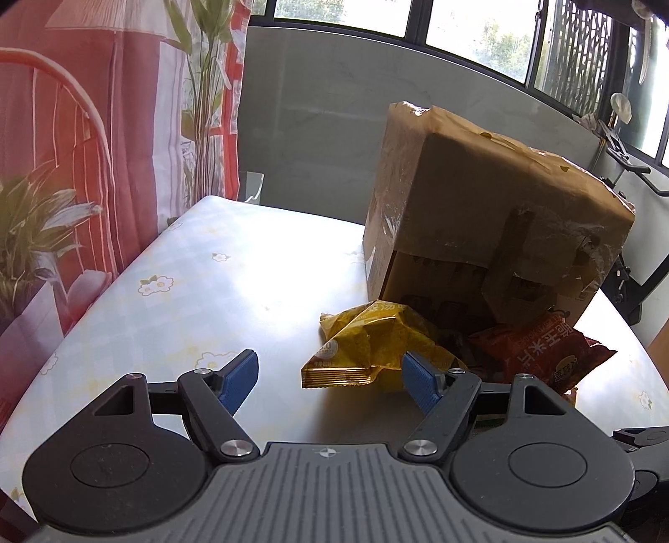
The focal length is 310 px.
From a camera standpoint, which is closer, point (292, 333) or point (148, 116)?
point (292, 333)

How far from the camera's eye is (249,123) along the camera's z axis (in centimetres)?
129.9

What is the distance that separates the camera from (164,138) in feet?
1.383

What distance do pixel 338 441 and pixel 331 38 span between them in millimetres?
1479

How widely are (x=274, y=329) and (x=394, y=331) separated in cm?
13.5

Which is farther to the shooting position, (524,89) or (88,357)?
(524,89)

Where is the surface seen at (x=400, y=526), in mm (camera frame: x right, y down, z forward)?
(12, 40, 39)

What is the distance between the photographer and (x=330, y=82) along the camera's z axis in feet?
3.945

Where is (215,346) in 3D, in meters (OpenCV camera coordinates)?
(-0.108, 0.062, 0.283)

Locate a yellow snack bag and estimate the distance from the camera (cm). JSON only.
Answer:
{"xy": [368, 346], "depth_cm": 23.1}

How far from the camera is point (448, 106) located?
4.163 feet

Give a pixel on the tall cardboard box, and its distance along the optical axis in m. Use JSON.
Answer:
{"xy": [481, 209], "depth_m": 0.247}

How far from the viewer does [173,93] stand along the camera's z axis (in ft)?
1.299

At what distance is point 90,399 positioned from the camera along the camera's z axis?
0.200m

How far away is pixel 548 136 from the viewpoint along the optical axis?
131.7cm

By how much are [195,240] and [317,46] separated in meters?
1.203

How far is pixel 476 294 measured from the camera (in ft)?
0.992

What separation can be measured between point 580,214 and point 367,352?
255 millimetres

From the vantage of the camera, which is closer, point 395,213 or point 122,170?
point 395,213
